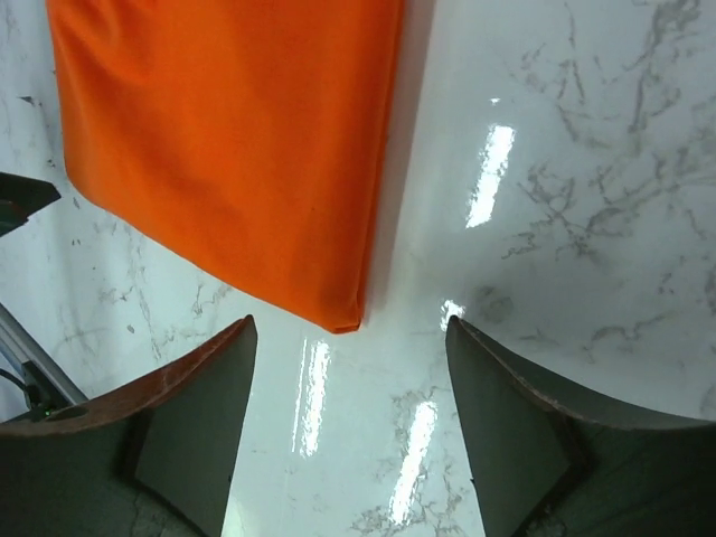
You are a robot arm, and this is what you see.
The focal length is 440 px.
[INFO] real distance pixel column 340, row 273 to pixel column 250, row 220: 47 mm
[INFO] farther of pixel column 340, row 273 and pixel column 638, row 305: Pixel column 340, row 273
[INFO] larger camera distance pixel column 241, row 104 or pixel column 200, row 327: Pixel column 200, row 327
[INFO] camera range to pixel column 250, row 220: 180 mm
